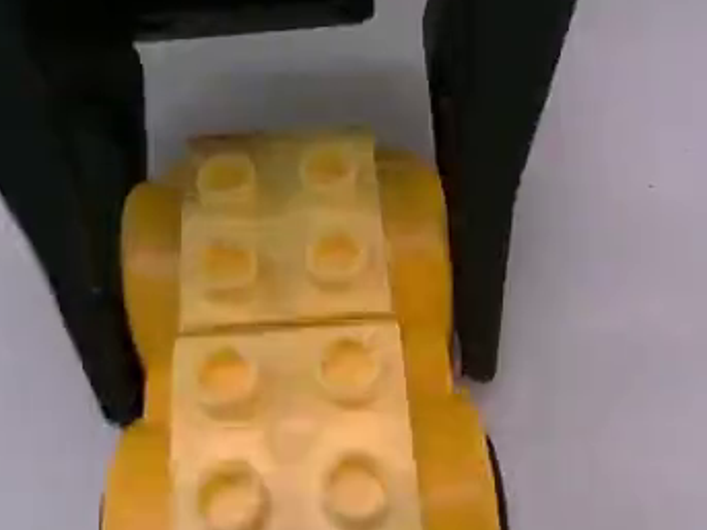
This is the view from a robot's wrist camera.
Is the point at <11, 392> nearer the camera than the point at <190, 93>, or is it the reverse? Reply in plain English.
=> Out of the point at <11, 392> and the point at <190, 93>, closest to the camera is the point at <11, 392>.
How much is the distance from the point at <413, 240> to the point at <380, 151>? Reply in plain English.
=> The point at <380, 151> lies at a distance from the point at <413, 240> of about 0.8 inches.
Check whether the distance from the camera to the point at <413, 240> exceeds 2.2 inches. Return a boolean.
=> True
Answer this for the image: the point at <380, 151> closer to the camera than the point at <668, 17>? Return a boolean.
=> True
